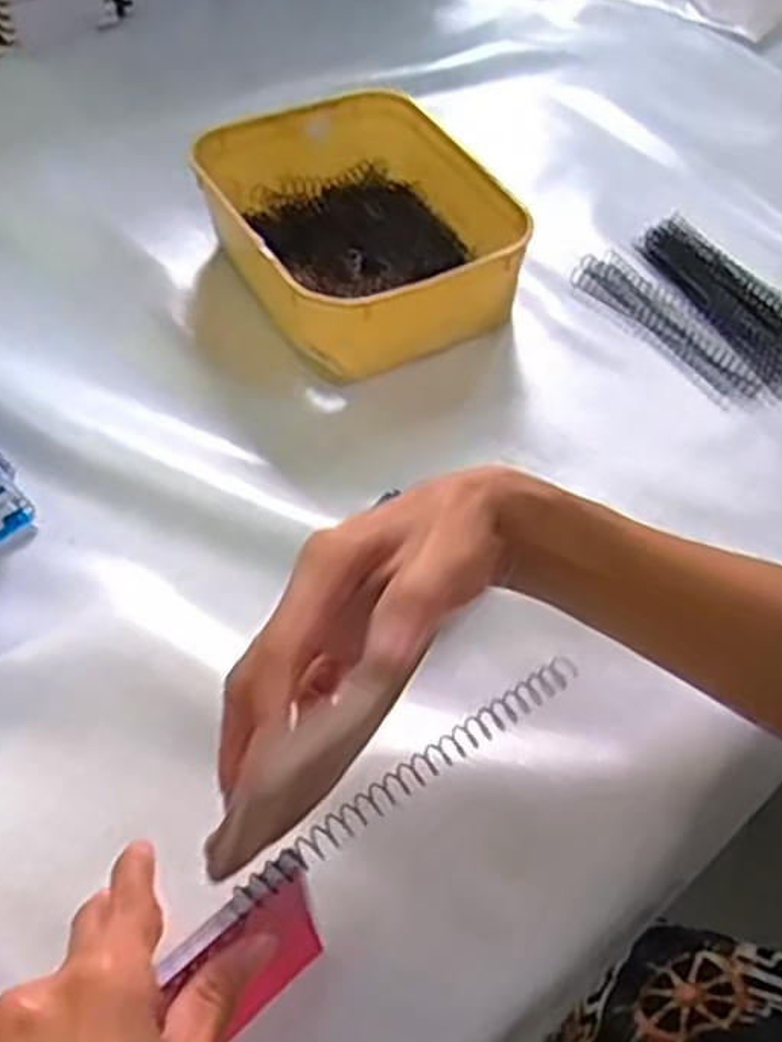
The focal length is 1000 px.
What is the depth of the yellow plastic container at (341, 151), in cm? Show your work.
Edge pixels: (247, 290), (508, 190)
Physical size ≈ 17.6 cm
Size in pixels = √((508 − 247)² + (290 − 190)²) = 280 px
Depth = focal length × physical size ÷ size in pixels = 1000 × 17.6 ÷ 280 = 62.9 cm
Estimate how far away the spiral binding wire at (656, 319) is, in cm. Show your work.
Edge pixels: (584, 260), (760, 395)
Physical size ≈ 14.5 cm
Size in pixels = √((760 − 584)² + (395 − 260)²) = 222 px
Depth = focal length × physical size ÷ size in pixels = 1000 × 14.5 ÷ 222 = 65.3 cm
